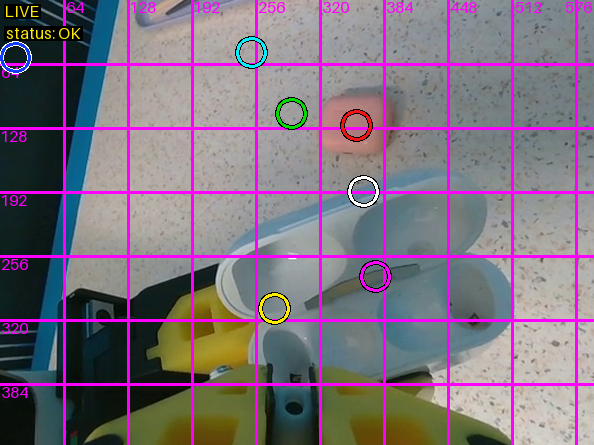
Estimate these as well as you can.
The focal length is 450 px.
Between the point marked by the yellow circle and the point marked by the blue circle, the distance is 25.7 inches.
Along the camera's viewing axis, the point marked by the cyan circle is 17.2 inches out.
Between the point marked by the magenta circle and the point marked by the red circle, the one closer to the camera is the point marked by the magenta circle.
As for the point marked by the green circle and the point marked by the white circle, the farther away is the point marked by the green circle.
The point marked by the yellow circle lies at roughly 4.0 inches from the camera.
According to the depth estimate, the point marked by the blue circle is 22.8 inches from the camera.
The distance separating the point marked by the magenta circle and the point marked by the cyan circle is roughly 15.2 inches.
